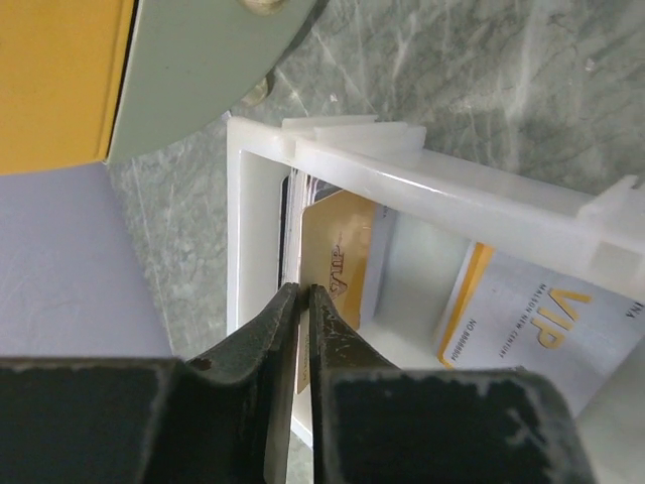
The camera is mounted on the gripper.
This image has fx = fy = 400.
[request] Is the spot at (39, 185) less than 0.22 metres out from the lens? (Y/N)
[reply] N
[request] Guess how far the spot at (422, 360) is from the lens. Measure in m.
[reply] 0.201 metres from the camera.
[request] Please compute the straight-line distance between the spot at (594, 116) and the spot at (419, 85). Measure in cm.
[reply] Close to 6.9 centimetres.
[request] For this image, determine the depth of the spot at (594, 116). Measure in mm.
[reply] Its depth is about 131 millimetres.
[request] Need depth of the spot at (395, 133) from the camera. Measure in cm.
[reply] 16.2 centimetres.
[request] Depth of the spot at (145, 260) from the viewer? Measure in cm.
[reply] About 46.3 centimetres from the camera.
